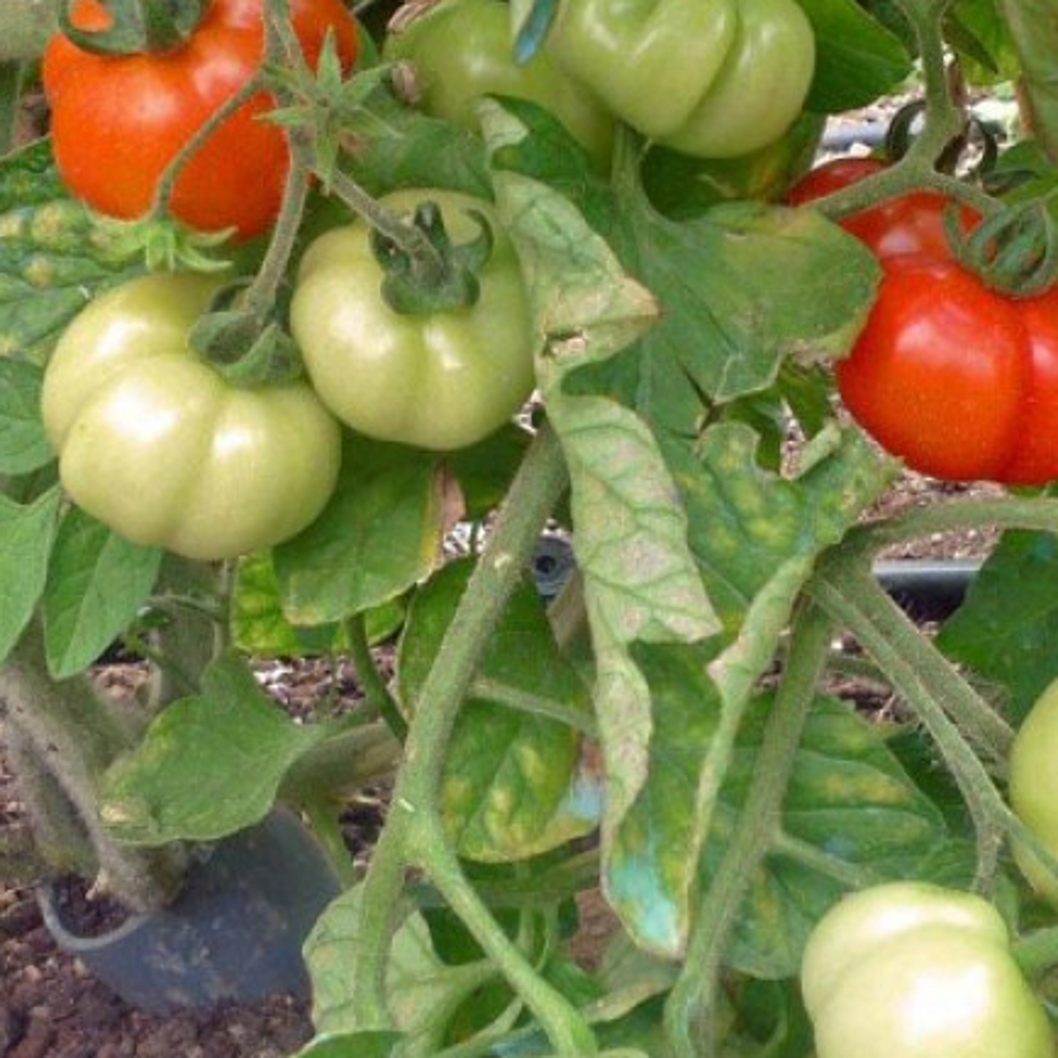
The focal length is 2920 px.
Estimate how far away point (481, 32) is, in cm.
68.5
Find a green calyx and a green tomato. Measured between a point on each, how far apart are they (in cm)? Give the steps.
Green calyx: pixel (135, 6), depth ≈ 65.1 cm
Green tomato: pixel (181, 430), depth ≈ 63.9 cm
Gap across the image ≈ 9.5 cm
Depth gap = 65.1 - 63.9 = 1.2 cm
Straight-line distance = √(gap across the image² + depth gap²) = √(9.5² + 1.2²) = 9.6 cm
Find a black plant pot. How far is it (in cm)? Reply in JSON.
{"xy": [215, 925], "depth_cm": 108.2}
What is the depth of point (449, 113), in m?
0.693
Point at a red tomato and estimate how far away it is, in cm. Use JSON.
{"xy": [186, 91], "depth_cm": 65.8}
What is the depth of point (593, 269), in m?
0.618
